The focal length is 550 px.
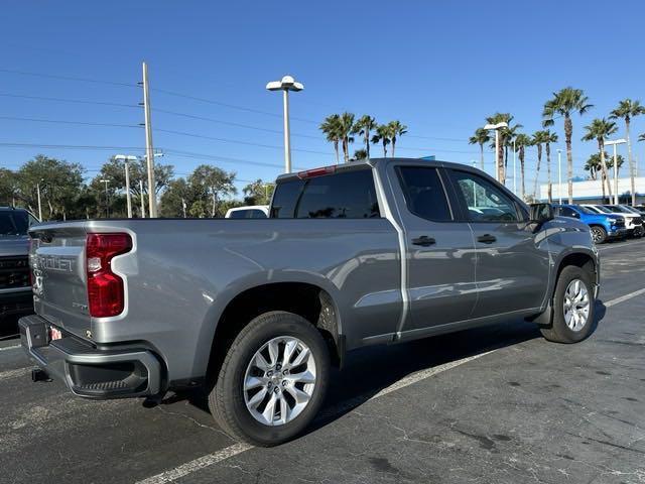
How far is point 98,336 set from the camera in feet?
10.0

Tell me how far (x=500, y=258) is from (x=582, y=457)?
80.2 inches

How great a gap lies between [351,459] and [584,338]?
13.0 feet

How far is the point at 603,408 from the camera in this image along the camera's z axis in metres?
4.15

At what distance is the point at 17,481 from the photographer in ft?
10.4

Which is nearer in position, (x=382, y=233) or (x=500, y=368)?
(x=382, y=233)

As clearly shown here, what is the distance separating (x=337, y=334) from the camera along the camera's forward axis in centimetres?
393

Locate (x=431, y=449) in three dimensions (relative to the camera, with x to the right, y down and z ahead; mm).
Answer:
(699, 1324, 3492)

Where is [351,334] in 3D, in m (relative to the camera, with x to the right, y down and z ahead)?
(0.21, 0.67, 3.99)

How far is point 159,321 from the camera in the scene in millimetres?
3148

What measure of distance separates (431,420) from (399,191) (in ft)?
5.91

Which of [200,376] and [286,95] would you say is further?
[286,95]

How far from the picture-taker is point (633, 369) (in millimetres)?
5137

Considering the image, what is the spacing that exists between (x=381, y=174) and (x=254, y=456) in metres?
2.36

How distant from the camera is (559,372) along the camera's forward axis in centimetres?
506

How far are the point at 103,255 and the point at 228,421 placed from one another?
50.2 inches

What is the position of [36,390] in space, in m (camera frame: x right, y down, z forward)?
(-2.55, 1.33, 4.88)

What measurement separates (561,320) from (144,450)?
14.4 feet

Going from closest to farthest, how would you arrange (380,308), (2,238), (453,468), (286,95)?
(453,468), (380,308), (2,238), (286,95)

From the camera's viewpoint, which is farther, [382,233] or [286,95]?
[286,95]

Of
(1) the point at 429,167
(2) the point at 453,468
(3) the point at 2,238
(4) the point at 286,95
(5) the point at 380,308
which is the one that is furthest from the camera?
(4) the point at 286,95

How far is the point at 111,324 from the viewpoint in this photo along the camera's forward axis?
10.00 feet

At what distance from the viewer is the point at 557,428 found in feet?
12.5
